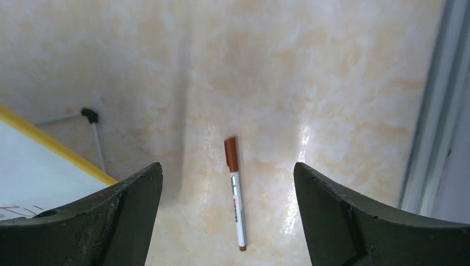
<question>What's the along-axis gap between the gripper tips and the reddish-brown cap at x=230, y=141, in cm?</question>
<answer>10.0 cm from the fingertips.</answer>
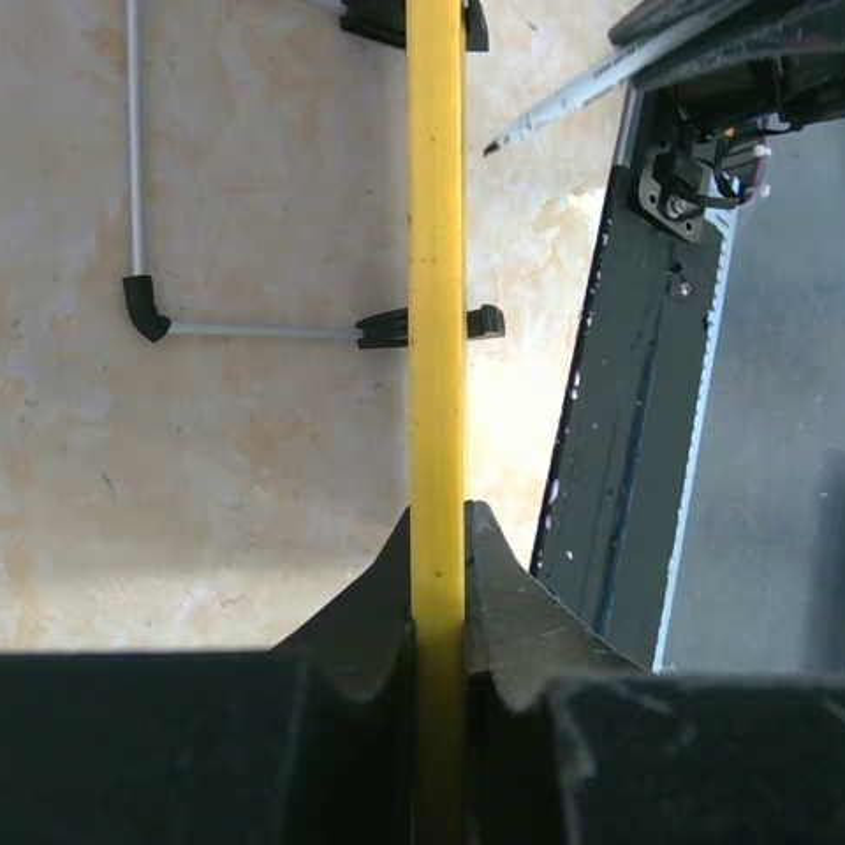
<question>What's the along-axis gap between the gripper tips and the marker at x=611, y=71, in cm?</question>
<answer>16.7 cm from the fingertips.</answer>
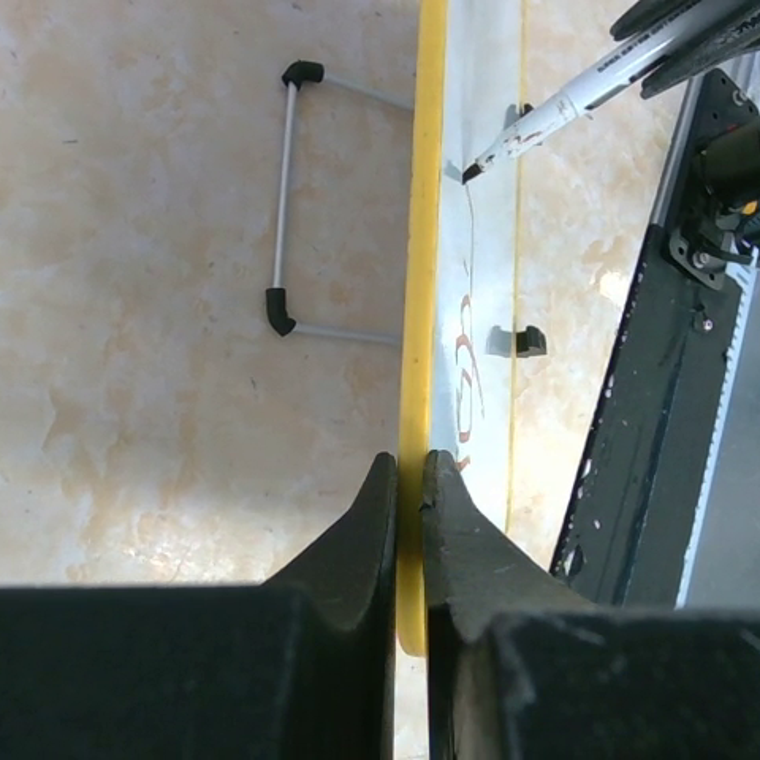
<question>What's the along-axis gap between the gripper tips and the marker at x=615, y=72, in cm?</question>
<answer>9.6 cm from the fingertips.</answer>
